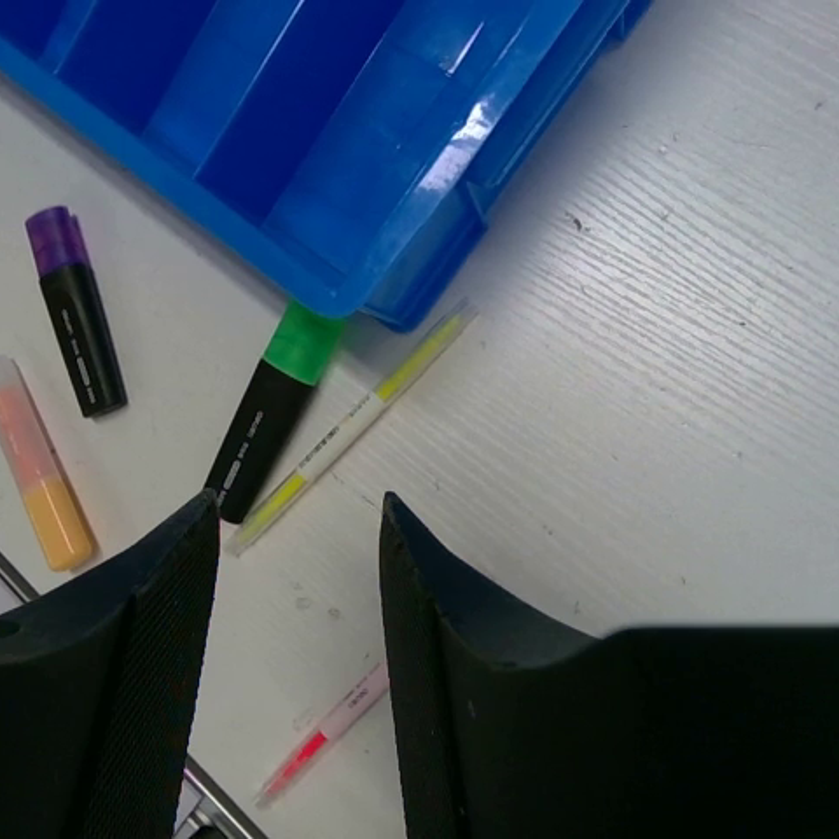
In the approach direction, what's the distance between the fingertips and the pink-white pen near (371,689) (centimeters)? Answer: about 1.7 centimeters
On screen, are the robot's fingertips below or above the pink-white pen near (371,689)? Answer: above
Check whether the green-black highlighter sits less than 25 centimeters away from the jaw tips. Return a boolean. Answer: true
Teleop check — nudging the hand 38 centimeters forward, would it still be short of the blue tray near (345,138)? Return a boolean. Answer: false
